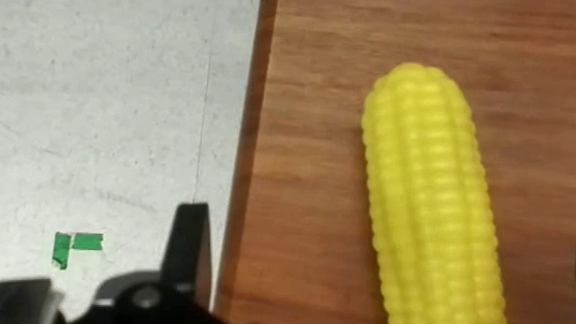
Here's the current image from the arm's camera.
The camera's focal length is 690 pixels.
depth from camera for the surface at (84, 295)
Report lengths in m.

Around 0.954 meters.

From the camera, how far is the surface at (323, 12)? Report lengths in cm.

Around 22.3 centimeters.

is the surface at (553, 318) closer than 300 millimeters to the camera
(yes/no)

Yes.

